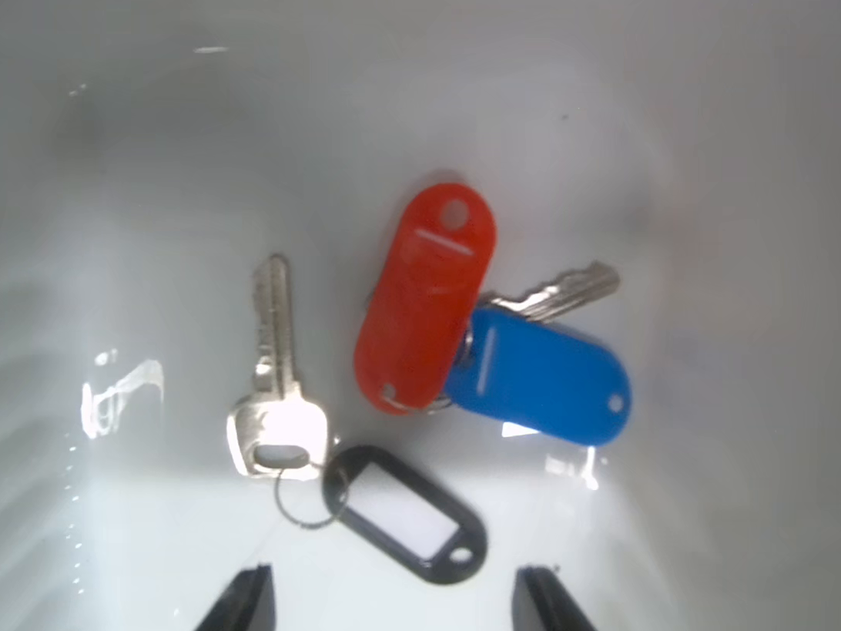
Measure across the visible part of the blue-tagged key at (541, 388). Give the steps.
Actual span ≈ 2.1 cm
Edge pixels: (528, 427), (561, 331)
Span in pixels = √((561 - 528)² + (427 - 331)²) = 102 px
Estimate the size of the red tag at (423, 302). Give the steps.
Actual span ≈ 4.9 cm
Edge pixels: (383, 410), (466, 186)
Span in pixels = √((466 - 383)² + (410 - 186)²) = 239 px
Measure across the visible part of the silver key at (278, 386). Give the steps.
Actual span ≈ 5.3 cm
Edge pixels: (278, 255), (278, 474)
Span in pixels = 474 - 255 = 219 px
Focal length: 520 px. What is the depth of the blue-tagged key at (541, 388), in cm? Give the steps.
Distance = focal length × actual span / span in pixels = 520 × 2.1 / 102 = 10.7 cm
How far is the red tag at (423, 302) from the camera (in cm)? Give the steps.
Distance = focal length × actual span / span in pixels = 520 × 4.9 / 239 = 10.7 cm
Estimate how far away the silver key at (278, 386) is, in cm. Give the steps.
Distance = focal length × actual span / span in pixels = 520 × 5.3 / 219 = 12.6 cm
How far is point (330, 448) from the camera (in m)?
0.131
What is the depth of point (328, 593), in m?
0.141
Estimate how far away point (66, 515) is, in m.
0.128
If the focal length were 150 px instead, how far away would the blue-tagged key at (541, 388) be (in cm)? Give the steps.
Distance = focal length × actual span / span in pixels = 150 × 2.1 / 102 = 3.1 cm
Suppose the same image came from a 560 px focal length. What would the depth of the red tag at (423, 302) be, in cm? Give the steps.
Distance = focal length × actual span / span in pixels = 560 × 4.9 / 239 = 11.5 cm
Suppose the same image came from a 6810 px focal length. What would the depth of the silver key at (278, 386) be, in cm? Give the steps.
Distance = focal length × actual span / span in pixels = 6810 × 5.3 / 219 = 164.8 cm
